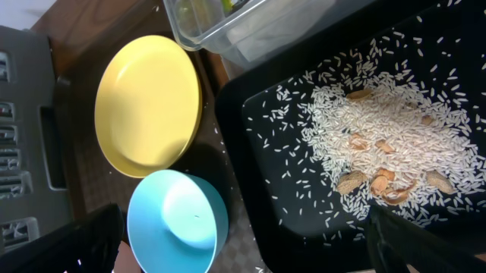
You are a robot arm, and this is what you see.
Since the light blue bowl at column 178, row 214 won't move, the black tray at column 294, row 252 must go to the left in the image to meet it.
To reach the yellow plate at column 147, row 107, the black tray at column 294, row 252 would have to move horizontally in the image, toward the left.
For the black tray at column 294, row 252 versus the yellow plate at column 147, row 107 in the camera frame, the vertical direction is down.
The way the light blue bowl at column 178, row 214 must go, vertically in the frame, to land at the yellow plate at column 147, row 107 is up.
